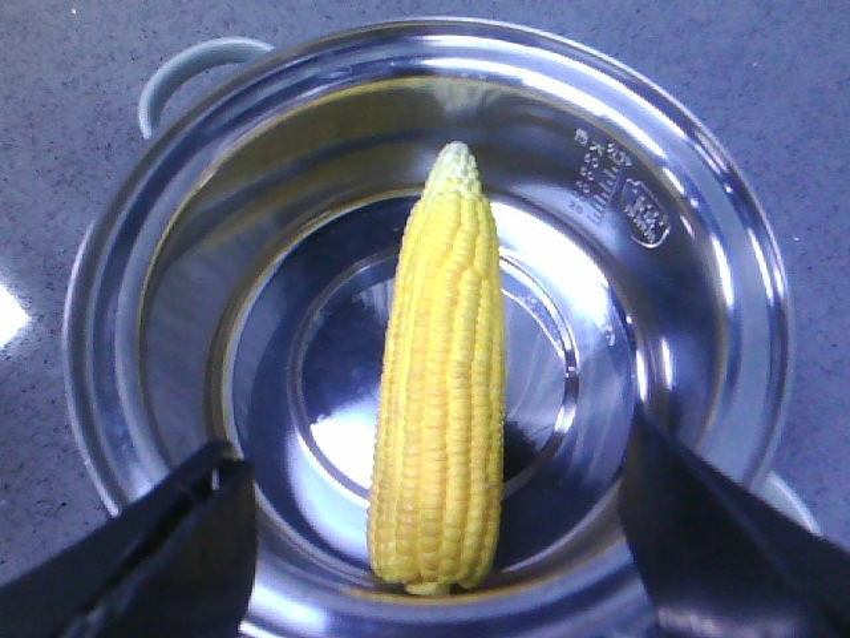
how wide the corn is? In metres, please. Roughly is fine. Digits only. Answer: 0.04
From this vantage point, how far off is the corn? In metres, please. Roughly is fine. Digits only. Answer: 0.22
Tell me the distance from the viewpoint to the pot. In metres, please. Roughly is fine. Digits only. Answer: 0.25
